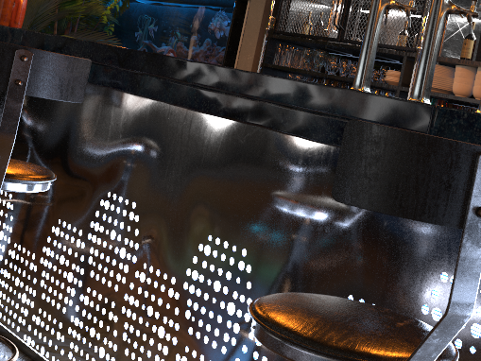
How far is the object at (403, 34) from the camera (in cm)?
617.3
